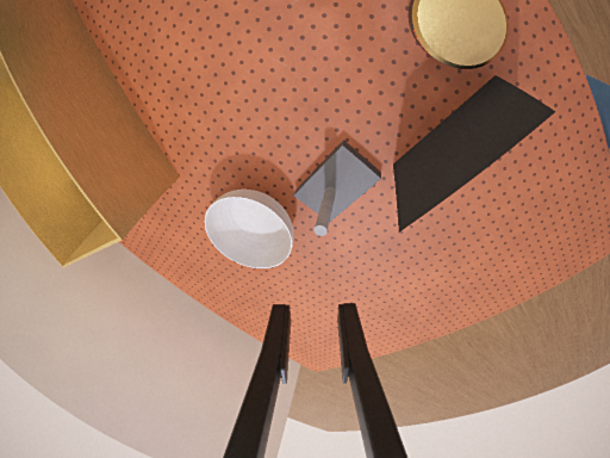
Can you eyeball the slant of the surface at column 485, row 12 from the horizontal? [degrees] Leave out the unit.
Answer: 0
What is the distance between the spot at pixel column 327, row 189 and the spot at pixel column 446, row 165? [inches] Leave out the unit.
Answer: 5.5
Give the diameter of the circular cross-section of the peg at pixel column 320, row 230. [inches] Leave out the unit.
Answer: 0.5
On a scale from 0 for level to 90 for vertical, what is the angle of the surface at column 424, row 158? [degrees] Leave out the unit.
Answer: 90
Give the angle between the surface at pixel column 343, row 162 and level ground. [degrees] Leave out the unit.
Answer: 0
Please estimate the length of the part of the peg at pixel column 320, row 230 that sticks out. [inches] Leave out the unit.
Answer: 2.7
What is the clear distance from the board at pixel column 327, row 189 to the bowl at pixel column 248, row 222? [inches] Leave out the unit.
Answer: 0.8
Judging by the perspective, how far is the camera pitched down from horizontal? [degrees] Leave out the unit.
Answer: 48
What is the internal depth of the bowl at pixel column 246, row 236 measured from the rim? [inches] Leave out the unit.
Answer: 1.6
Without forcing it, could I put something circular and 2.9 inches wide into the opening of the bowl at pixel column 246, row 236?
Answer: yes
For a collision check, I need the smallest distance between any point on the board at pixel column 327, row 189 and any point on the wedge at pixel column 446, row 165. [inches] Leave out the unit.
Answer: 0.6
